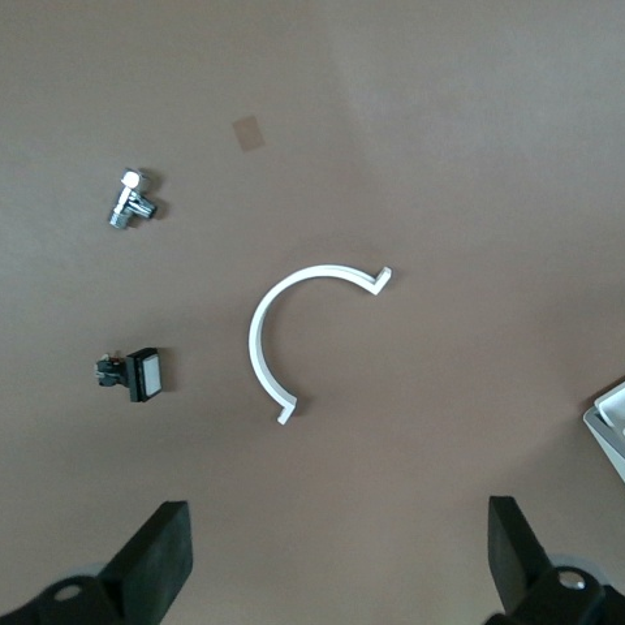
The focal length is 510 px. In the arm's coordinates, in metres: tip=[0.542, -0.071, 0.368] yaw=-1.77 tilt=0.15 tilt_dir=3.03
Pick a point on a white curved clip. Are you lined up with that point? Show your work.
White curved clip: at (360, 279)
Spot straight below the gripper: (358, 292)
Offset right in the image ≈ 0.002 m
Offset up in the image ≈ 0.017 m
Image right, in the arm's axes = (cos(yaw), sin(yaw)) = (cos(-1.77), sin(-1.77)) = (-0.198, -0.980)
Image up, in the arm's axes = (-sin(yaw), cos(yaw)) = (0.980, -0.198)
Move = offset right * image right + offset up * image up = 0.002 * (-0.198, -0.980) + 0.017 * (0.980, -0.198) = (0.016, -0.005) m
Target = tip + move = (0.542, -0.071) + (0.016, -0.005) = (0.558, -0.076) m
Length of the move = sqrt(0.016^2 + (-0.005)^2) = 0.017 m
Lined up (within 0.02 m)? 0.017 < 0.02, so yes
